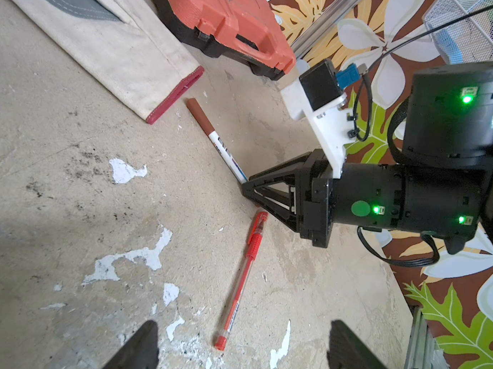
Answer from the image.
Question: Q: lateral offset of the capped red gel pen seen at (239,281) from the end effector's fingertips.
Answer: 0.5 cm left

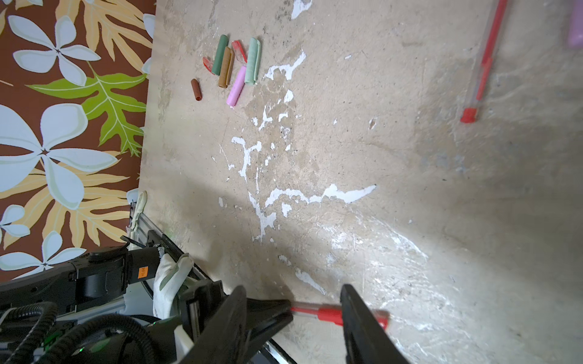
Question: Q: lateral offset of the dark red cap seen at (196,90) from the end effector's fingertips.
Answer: 18.1 cm left

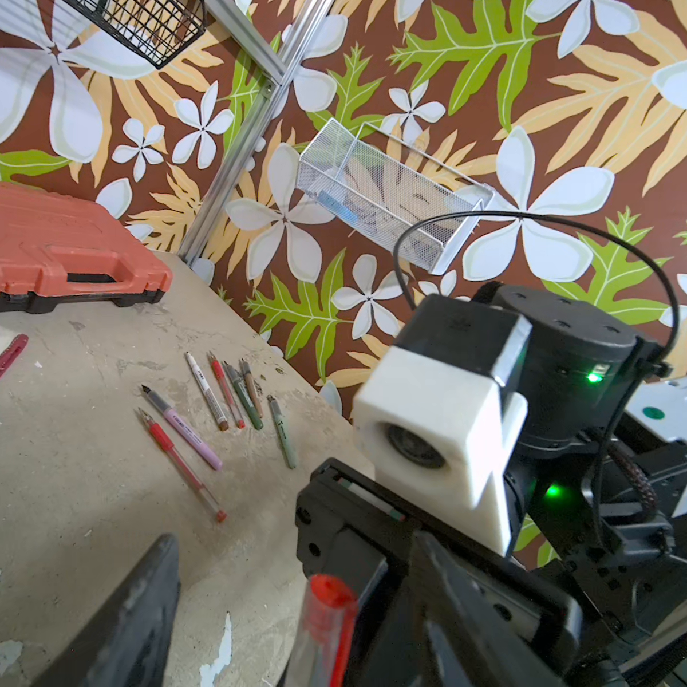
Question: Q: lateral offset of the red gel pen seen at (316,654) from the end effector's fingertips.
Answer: 0.5 cm right

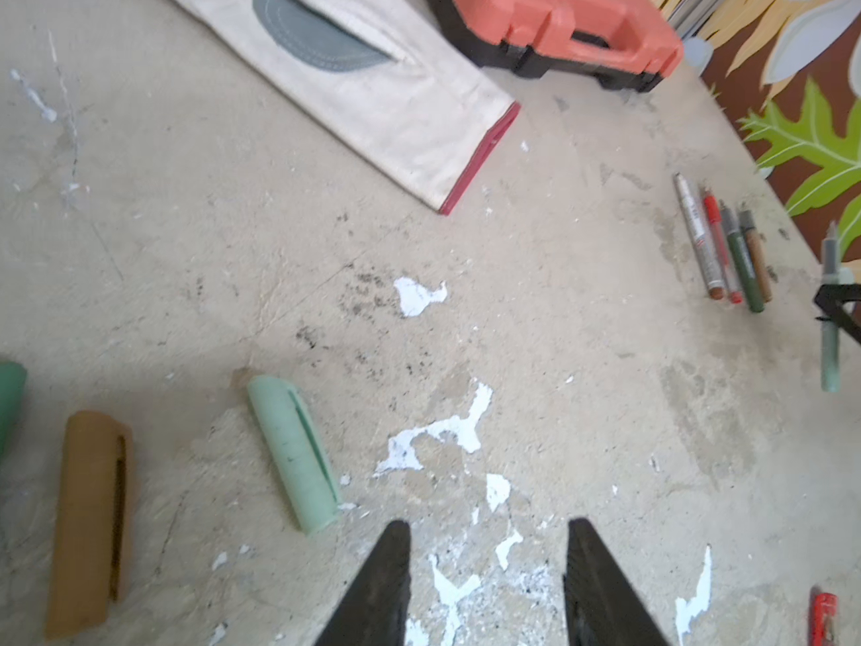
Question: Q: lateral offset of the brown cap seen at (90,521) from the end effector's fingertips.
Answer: 11.7 cm left

